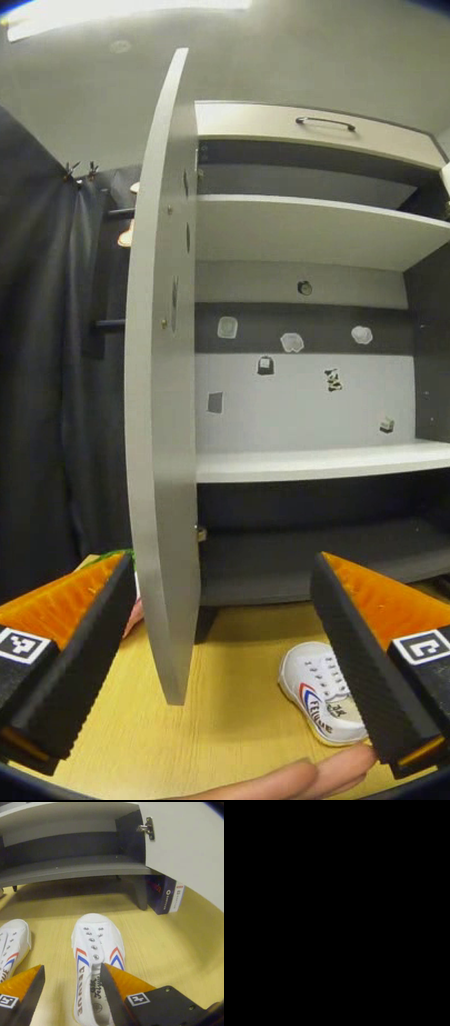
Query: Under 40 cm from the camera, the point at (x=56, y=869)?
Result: Yes
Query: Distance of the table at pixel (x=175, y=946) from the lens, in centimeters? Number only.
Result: 23.8
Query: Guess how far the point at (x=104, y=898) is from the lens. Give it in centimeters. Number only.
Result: 39.2
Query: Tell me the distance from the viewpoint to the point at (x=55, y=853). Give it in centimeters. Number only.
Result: 41.7
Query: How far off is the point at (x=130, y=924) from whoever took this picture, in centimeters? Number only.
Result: 29.0
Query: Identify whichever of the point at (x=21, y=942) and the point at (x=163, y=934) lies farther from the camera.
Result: point at (x=163, y=934)
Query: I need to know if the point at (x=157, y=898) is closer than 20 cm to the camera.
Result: No
